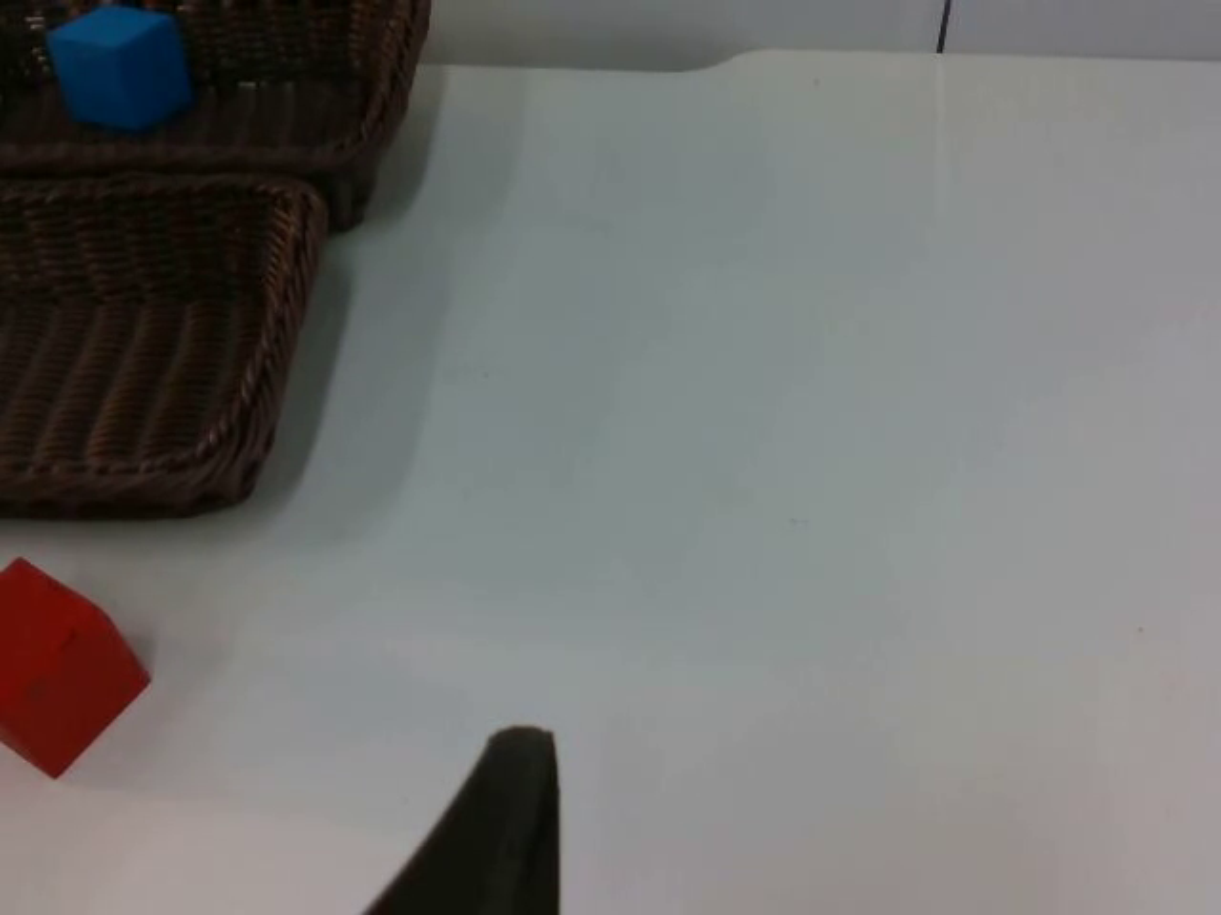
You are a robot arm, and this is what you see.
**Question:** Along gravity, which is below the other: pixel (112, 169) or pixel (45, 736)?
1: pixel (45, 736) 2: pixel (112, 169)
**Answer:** 1

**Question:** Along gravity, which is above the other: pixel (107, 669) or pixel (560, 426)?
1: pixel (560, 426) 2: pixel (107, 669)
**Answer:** 2

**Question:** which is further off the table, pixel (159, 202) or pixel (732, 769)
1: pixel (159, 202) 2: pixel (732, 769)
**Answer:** 1

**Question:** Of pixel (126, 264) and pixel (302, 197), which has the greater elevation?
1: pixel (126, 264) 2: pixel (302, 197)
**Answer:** 2

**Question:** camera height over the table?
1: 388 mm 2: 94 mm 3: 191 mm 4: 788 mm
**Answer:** 1

